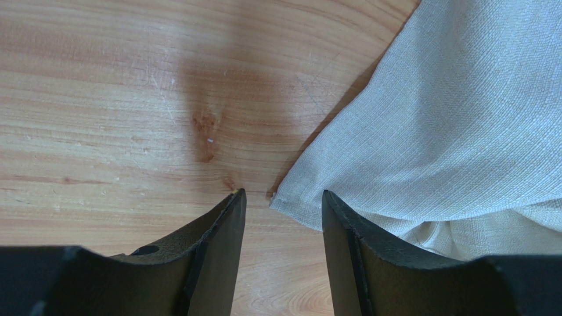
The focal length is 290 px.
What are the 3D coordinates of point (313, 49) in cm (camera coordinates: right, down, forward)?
(1.3, -5.1, 12.9)

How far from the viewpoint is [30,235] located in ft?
0.468

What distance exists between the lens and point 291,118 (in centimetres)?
14.1

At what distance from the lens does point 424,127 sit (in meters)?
0.143

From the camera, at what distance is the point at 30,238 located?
0.470 feet

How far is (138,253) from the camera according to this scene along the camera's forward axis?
0.070 meters

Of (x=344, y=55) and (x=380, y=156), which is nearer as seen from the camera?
(x=344, y=55)

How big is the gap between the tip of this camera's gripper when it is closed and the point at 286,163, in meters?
0.018

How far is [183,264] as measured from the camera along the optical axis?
0.060 m

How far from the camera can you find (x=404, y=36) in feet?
0.441

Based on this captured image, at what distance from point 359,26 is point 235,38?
5.6 centimetres

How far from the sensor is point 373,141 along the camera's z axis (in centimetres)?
15.3

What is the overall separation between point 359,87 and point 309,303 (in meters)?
0.153

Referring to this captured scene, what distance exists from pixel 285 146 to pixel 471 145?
8.7 centimetres

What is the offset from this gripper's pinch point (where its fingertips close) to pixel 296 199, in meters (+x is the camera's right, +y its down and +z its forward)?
(0.007, 0.003, 0.013)

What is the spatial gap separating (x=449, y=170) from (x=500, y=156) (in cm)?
2.1

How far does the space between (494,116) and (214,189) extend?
5.34 inches

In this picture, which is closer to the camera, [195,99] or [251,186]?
[195,99]

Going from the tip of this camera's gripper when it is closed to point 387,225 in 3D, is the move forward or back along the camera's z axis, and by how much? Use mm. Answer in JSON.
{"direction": "forward", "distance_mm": 19}

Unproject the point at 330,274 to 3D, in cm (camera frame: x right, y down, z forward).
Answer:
(1.9, 4.9, 12.2)

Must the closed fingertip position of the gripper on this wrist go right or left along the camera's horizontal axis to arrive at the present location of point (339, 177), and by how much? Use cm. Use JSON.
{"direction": "right", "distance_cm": 3.1}

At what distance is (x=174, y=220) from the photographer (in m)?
0.154

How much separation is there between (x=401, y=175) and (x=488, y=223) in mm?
63

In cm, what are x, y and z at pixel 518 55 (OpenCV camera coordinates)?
(9.8, -4.4, 11.8)

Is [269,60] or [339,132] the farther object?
[339,132]
